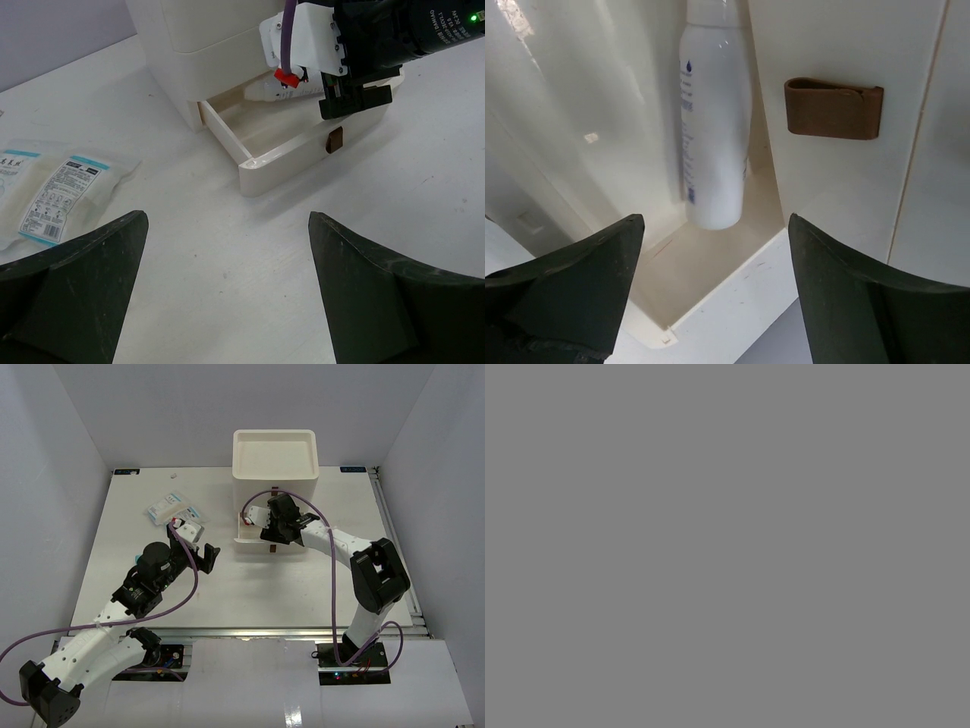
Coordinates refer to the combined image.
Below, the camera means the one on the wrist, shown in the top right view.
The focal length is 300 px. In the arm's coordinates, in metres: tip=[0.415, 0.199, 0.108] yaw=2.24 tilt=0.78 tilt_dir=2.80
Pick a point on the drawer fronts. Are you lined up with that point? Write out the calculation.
Drawer fronts: at (832, 107)
Going straight down, the gripper lands at: (640, 163)
Error right in the image ≈ 0.029 m
Error up in the image ≈ 0.059 m
Image right, in the arm's axes = (cos(yaw), sin(yaw)) = (cos(2.24), sin(2.24)) = (-0.620, 0.784)
Image up, in the arm's axes = (-sin(yaw), cos(yaw)) = (-0.784, -0.620)
Move = error right · image right + error up · image up = 0.029 · (-0.620, 0.784) + 0.059 · (-0.784, -0.620) = (-0.064, -0.014) m
New position = tip + move = (0.415, 0.199) + (-0.064, -0.014) = (0.351, 0.185) m
Length of the move = √((-0.064)² + (-0.014)²) = 0.066 m
Lined up (within 0.02 m)? 0.066 ≥ 0.02, so no
